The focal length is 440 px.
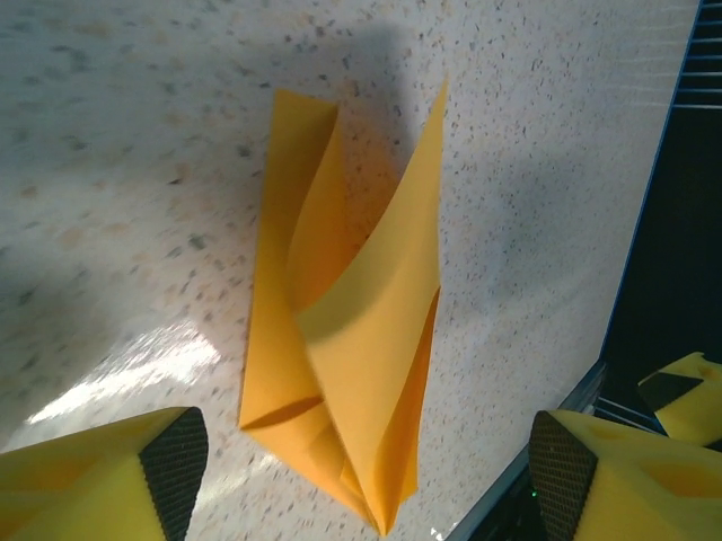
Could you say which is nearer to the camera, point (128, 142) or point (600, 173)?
point (128, 142)

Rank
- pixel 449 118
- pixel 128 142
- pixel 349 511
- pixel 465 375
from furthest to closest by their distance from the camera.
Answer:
1. pixel 465 375
2. pixel 349 511
3. pixel 449 118
4. pixel 128 142

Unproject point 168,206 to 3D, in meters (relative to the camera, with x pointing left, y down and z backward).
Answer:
(0.045, -0.015, -0.103)

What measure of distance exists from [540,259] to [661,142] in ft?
1.307

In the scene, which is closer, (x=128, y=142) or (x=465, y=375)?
(x=128, y=142)

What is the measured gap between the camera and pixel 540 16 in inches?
8.39

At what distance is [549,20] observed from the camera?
221mm

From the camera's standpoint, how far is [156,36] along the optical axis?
0.091 meters

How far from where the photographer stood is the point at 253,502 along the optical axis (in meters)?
0.154

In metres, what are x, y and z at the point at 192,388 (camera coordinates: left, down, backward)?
(0.047, 0.033, -0.122)

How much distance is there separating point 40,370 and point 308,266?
0.243 ft

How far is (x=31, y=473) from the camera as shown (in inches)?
2.58

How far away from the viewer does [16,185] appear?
81 mm

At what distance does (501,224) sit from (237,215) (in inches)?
6.64

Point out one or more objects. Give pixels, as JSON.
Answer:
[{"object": "paper", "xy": [361, 339]}]

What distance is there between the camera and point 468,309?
24.3 cm

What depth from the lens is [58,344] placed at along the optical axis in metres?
0.093

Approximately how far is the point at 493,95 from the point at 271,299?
0.465ft
